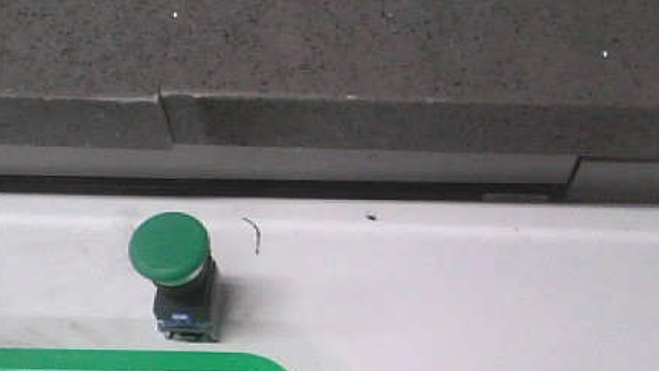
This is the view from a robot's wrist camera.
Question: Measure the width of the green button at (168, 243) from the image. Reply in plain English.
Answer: The true width of the green button at (168, 243) is 36 millimeters.

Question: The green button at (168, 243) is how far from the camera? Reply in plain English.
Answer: The green button at (168, 243) is at a depth of 353 millimeters.

